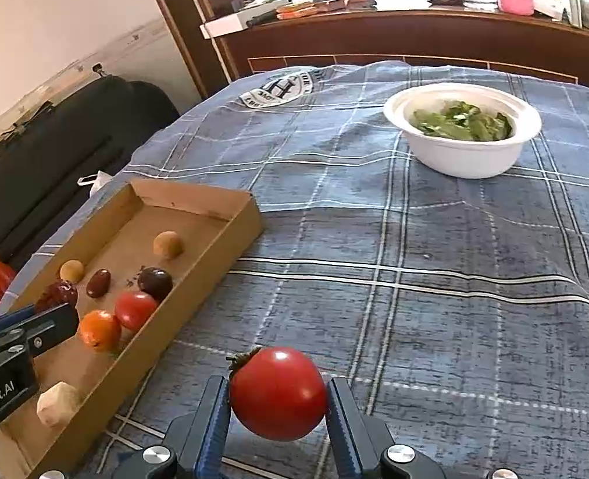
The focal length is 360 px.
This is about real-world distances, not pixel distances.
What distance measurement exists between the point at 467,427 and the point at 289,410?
113mm

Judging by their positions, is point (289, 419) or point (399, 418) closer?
point (289, 419)

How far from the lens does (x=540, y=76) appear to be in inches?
22.06

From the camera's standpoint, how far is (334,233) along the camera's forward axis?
28.5cm

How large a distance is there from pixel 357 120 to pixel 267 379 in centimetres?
38.1

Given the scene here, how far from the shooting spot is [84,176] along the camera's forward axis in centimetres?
106.3

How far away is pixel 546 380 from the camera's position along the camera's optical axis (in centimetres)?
15.5

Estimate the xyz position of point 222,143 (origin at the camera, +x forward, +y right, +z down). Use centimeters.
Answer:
(48.6, -9.9, -13.7)

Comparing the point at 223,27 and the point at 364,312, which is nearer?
the point at 364,312

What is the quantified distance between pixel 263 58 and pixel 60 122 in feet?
2.383

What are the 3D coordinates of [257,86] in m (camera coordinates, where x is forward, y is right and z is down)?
(0.604, -0.063, -0.278)

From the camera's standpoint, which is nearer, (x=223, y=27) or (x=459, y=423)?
(x=459, y=423)

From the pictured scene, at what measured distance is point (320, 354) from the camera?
21.1 cm

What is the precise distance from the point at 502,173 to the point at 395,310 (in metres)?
0.187

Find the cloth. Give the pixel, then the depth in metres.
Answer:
(470,331), 0.194 metres

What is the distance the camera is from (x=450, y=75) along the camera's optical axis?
18.25 inches

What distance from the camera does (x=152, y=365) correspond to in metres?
0.234

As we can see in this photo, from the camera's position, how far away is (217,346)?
23.5 centimetres
